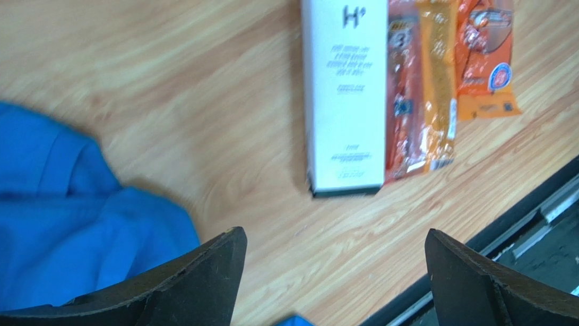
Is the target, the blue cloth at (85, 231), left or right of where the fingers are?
I'd say left.
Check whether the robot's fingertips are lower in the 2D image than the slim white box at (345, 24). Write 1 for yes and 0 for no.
1.
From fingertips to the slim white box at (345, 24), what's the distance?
roughly 0.160 meters
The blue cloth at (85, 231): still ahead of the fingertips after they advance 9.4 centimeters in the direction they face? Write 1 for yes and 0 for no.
0
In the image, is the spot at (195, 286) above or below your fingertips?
In the image, the spot at (195, 286) is below the fingertips.
